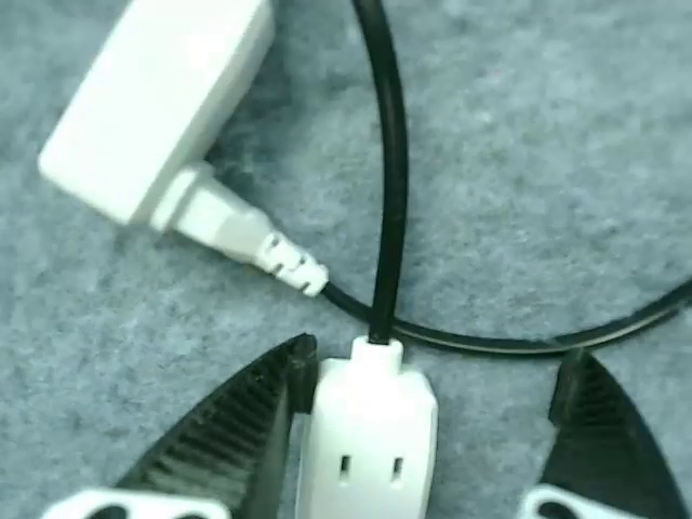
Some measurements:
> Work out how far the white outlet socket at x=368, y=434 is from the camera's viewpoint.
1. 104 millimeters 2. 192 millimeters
1.
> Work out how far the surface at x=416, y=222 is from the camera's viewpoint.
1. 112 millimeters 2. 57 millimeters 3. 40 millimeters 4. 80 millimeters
1.
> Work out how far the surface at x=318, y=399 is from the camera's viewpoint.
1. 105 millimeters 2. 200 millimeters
1.
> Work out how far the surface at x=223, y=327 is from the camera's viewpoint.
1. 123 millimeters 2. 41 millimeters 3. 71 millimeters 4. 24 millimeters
1.
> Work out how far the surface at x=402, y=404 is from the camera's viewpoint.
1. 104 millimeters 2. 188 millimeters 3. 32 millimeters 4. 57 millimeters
1.
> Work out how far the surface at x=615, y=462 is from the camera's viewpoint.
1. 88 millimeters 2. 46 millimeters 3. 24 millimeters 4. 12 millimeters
1.
